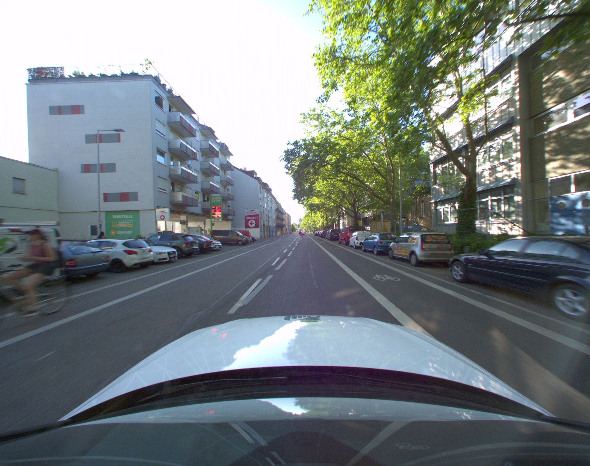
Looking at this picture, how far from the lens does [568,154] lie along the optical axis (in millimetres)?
11309

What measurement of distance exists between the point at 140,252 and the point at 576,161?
21.6 meters

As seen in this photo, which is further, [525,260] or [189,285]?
[189,285]

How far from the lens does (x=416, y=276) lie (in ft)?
23.5

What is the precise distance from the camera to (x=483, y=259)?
5613 millimetres

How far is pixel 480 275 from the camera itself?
569cm

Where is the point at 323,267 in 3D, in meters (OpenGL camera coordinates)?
(0.98, -1.42, -8.79)

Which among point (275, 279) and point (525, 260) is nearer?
point (525, 260)

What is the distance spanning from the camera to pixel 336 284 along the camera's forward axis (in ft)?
20.4

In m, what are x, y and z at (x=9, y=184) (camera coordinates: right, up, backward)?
(-23.32, 3.75, -17.79)

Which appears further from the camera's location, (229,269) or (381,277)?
(229,269)

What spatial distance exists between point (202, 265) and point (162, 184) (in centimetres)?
1636

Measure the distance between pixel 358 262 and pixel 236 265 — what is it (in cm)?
561

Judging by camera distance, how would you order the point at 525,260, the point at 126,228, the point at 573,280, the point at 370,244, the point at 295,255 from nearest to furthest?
the point at 573,280, the point at 525,260, the point at 295,255, the point at 370,244, the point at 126,228

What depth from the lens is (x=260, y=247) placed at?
65.0ft

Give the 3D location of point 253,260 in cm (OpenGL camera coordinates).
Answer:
(-238, -148, -1161)

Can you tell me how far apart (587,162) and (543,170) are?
6.33ft

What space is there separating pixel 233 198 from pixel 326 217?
40944mm

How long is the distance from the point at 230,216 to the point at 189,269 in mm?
35539

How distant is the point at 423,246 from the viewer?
9.20 meters

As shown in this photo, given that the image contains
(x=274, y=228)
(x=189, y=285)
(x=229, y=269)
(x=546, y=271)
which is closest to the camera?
(x=546, y=271)

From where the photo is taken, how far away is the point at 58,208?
69.8 ft

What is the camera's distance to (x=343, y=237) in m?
23.7
